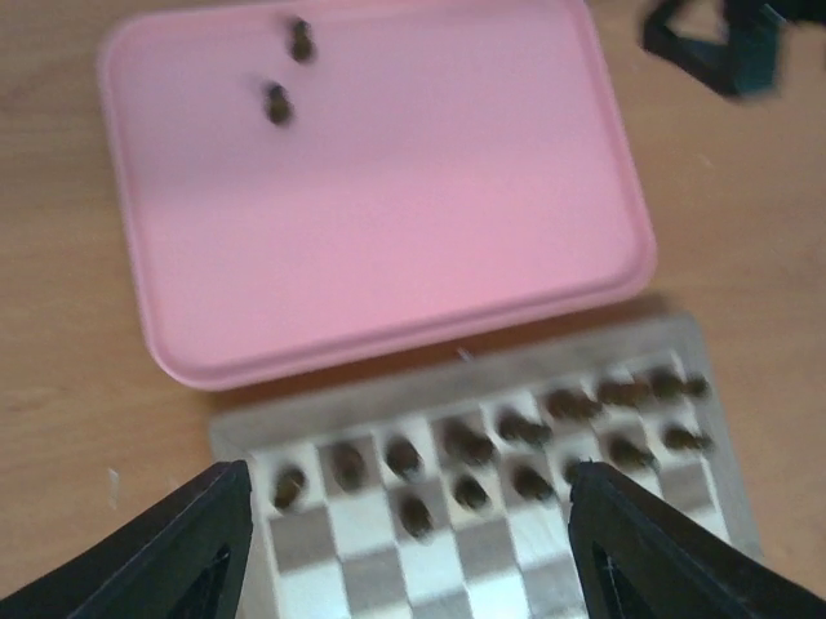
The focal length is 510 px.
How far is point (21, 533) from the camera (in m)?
0.258
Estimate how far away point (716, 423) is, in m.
0.297
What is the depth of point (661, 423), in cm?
29.2
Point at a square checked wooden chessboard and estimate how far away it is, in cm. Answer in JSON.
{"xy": [333, 555], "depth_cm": 25.6}
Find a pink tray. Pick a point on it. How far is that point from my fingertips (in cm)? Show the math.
Where the fingertips would meet: at (411, 493), depth ≈ 9.5 cm
Pink tray: at (445, 194), depth ≈ 31.5 cm
Ahead = object depth - fingertip depth = 31.5 - 9.5 = 22.0 cm
Right of the fingertips ≈ 2.3 cm
Down from the fingertips ≈ -10.8 cm
Total distance = √(ahead² + right² + down²) = √(22.0² + 2.3² + (-10.8)²) = 24.6 cm
